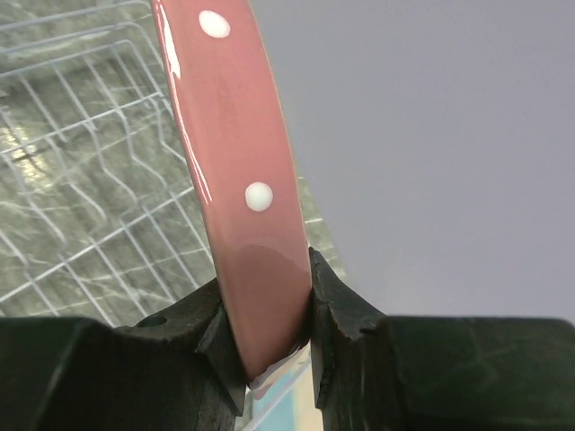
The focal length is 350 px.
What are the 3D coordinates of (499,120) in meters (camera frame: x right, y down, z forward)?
(0.174, -0.079, 0.297)

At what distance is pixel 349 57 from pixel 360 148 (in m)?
0.103

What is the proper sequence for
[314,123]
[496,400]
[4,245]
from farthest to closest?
[314,123] > [4,245] > [496,400]

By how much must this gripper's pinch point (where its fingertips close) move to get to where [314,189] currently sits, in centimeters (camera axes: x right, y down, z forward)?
(3.4, -5.3, 37.1)

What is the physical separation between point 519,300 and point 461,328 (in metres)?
0.394

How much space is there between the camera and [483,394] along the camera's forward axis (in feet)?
0.096

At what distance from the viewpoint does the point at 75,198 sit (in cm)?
35.6

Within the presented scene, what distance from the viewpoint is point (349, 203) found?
1.574 ft

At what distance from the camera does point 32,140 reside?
1.115 ft

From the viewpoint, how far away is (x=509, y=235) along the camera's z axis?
334 mm

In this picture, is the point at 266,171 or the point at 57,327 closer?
the point at 57,327

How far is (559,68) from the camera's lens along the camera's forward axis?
25.3cm

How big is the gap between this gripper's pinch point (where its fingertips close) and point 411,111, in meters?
0.269

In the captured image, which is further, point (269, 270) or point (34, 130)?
point (34, 130)

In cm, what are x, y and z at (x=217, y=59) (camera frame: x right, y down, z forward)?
(-1.7, -3.4, 7.8)

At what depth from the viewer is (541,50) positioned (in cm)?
25.6

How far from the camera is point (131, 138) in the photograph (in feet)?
1.283

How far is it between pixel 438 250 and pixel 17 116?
1.504ft

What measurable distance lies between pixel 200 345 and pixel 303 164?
0.461m

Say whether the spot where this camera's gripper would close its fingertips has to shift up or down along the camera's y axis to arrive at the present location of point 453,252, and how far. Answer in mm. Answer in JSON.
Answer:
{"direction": "down", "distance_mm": 25}

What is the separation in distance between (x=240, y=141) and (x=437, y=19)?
0.974ft

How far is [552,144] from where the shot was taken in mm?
276

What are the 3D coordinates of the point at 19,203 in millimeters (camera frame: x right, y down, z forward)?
(-260, -10, 330)

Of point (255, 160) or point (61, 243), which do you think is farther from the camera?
point (61, 243)

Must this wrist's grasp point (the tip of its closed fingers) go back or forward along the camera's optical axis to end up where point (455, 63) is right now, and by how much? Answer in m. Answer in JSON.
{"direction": "forward", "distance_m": 0.155}

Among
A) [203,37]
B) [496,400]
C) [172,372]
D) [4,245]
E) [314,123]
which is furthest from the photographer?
[314,123]
